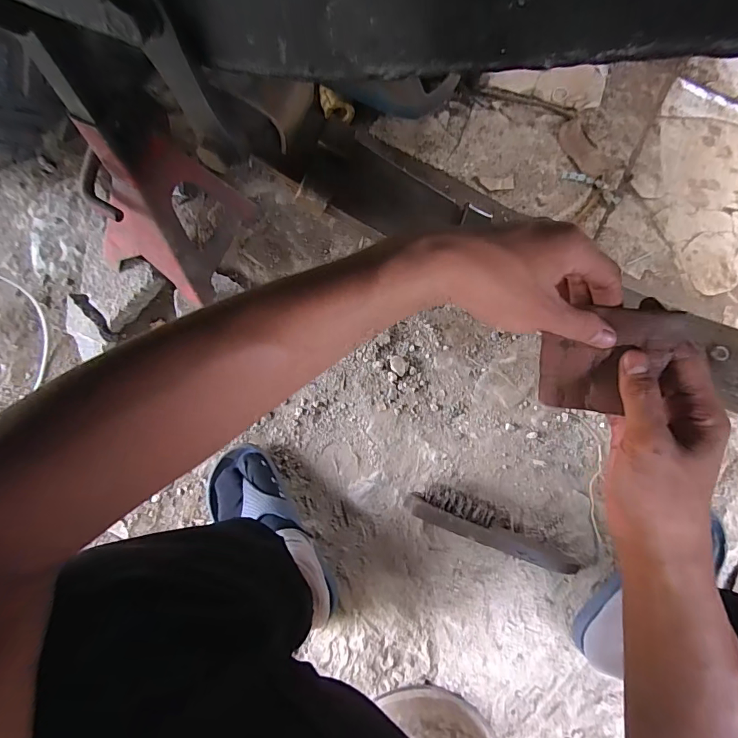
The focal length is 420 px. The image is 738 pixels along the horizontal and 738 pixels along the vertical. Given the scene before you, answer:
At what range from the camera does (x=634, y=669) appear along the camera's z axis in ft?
0.88

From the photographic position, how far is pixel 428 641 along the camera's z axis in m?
0.57

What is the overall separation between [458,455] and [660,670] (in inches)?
14.18

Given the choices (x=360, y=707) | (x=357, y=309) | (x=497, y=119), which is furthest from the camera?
(x=497, y=119)

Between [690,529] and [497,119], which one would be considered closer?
[690,529]

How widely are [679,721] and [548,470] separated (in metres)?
0.37

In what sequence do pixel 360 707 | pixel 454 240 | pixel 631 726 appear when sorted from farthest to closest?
pixel 360 707 > pixel 631 726 > pixel 454 240

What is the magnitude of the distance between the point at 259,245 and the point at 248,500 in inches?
14.67

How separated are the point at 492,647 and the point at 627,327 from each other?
497mm

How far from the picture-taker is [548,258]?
0.752 ft

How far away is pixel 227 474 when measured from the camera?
0.57 m

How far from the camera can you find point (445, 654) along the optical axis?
0.56 metres

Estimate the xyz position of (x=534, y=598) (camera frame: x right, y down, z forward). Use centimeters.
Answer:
(22.7, 31.4, 57.7)

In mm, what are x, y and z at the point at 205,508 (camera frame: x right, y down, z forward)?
(-230, 197, 594)

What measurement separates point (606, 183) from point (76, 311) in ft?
2.79

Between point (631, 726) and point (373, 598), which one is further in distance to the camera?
point (373, 598)

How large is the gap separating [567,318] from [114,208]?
0.50 meters

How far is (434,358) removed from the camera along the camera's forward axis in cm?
62.3

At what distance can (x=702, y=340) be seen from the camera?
15.41 inches

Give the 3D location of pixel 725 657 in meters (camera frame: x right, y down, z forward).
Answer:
(0.199, 0.161, 0.236)

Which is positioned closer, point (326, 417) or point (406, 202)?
point (406, 202)

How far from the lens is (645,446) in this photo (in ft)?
0.82

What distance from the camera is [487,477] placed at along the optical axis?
1.972 ft
